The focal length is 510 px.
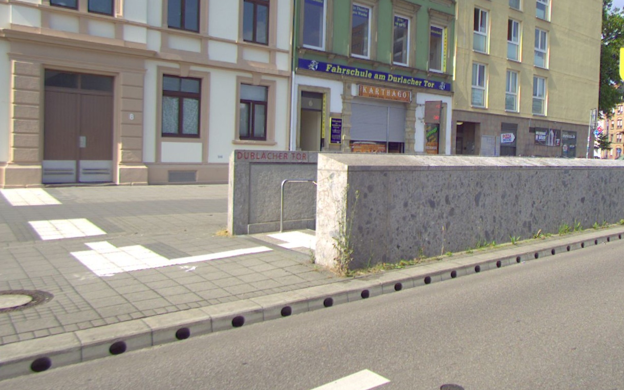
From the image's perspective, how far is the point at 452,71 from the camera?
77.0ft

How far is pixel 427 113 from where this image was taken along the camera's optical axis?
21.8 metres

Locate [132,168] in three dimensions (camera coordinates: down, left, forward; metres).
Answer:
(-0.78, 5.25, 15.54)

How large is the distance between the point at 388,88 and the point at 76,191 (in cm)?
1254

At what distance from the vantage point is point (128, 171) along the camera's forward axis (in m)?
15.4

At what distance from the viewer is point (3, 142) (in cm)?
1361

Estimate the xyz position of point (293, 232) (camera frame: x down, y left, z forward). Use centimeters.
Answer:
(42, 21, 611)

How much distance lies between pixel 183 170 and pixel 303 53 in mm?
6129

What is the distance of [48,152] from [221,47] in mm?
5954

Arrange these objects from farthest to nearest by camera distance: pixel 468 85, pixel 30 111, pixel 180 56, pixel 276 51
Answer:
pixel 468 85 > pixel 276 51 > pixel 180 56 > pixel 30 111

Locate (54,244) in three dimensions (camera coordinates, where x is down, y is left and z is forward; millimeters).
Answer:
(671, 3686, 7759)

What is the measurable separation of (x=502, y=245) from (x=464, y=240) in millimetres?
811

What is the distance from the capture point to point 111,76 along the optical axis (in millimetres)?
14855

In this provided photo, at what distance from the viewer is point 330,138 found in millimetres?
19749

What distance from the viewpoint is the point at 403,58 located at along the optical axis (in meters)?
21.9

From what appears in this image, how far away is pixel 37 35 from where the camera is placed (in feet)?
44.7

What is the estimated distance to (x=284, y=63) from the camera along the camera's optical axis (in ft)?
59.8

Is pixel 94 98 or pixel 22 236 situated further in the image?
pixel 94 98

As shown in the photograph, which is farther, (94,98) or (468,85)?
(468,85)

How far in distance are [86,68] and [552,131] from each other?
25.3m

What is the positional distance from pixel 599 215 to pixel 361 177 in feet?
21.3

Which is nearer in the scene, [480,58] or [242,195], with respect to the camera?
[242,195]

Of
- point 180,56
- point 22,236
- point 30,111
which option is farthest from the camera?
point 180,56
